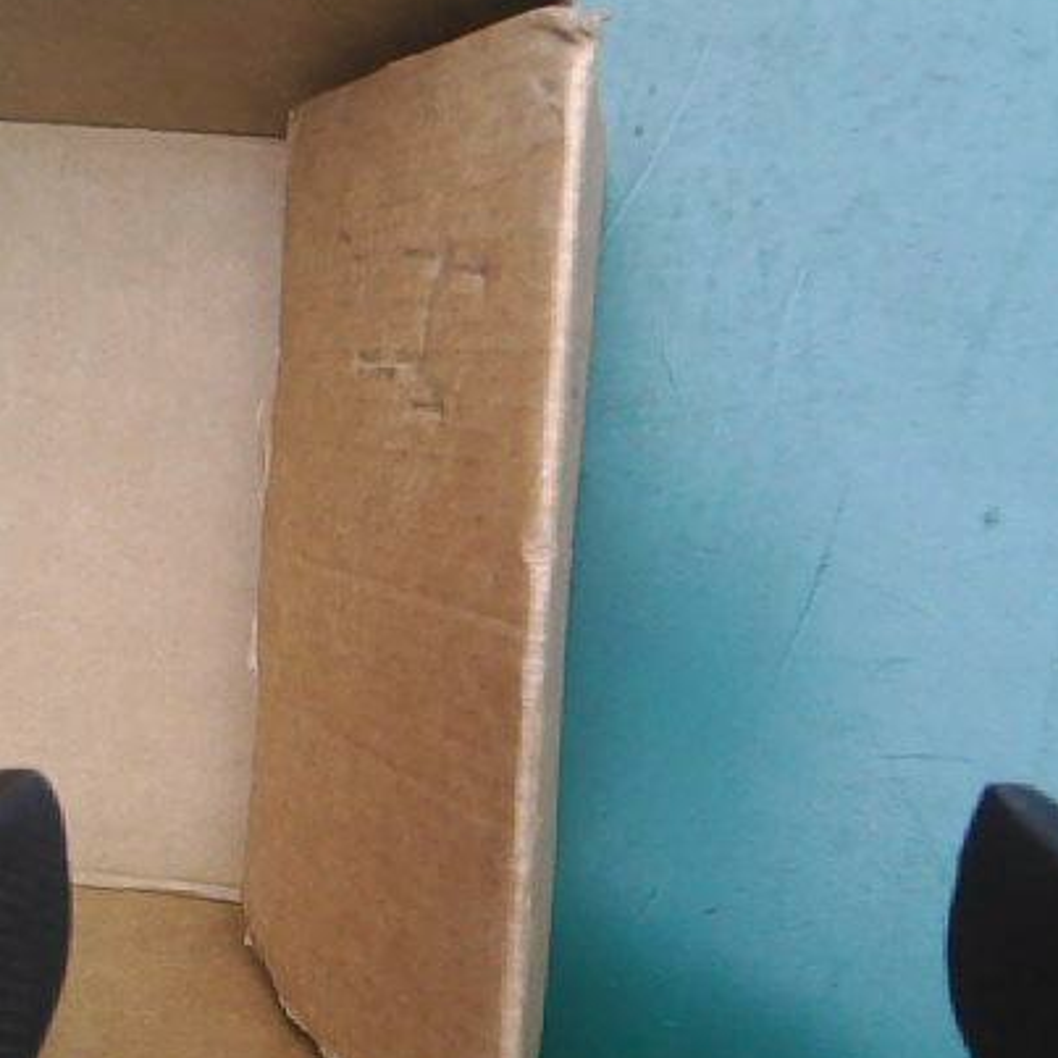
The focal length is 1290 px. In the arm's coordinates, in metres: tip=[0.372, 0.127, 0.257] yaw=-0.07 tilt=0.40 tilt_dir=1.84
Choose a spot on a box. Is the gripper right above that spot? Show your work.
Box: pixel (124, 311)
Where the gripper would land: (606, 683)
Gap right in the image ≈ -0.113 m
Gap up in the image ≈ 0.083 m
Image right, in the arm's axes = (cos(yaw), sin(yaw)) = (cos(-0.07), sin(-0.07)) = (0.998, -0.070)
Image up, in the arm's axes = (-sin(yaw), cos(yaw)) = (0.070, 0.998)
Move = gap right · image right + gap up · image up = -0.113 · (0.998, -0.070) + 0.083 · (0.070, 0.998) = (-0.107, 0.091) m
Goal = tip + move = (0.372, 0.127) + (-0.107, 0.091) = (0.265, 0.218) m
Length of the move = √((-0.107)² + 0.091²) = 0.140 m
Lined up (within 0.02 m)? 0.140 ≥ 0.02, so no
